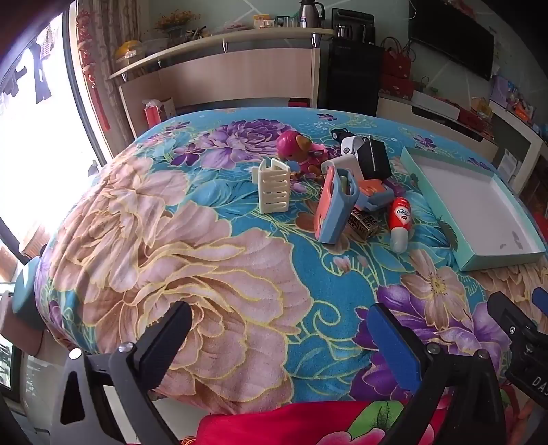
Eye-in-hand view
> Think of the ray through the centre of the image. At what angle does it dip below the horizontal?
Approx. 48°.
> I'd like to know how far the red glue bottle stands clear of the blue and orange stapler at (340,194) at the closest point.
Approx. 2.1 inches.
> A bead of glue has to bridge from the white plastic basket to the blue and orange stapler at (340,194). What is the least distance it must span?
Approx. 1.3 inches.
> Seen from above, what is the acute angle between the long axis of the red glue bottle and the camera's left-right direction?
Approx. 65°.
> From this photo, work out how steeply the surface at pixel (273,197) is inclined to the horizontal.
Approx. 82°.
